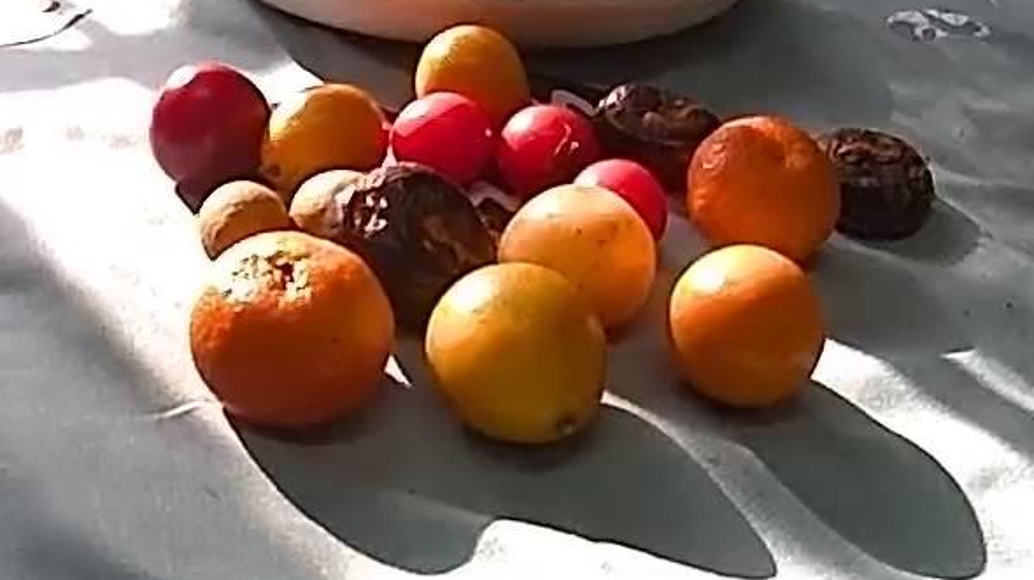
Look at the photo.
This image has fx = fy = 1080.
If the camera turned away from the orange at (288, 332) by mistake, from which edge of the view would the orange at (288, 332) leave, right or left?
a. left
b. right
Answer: a
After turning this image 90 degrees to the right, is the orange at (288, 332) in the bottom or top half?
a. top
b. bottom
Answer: a
